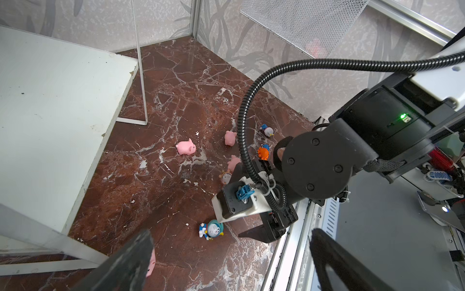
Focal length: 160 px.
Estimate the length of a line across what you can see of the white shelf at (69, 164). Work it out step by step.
True size ≈ 33.7 cm
Edge pixels: (69, 43), (69, 268)
Size in the image = 268 − 43 = 225 px
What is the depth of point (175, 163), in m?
0.395
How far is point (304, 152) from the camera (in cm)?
15.2
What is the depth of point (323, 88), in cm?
67.8
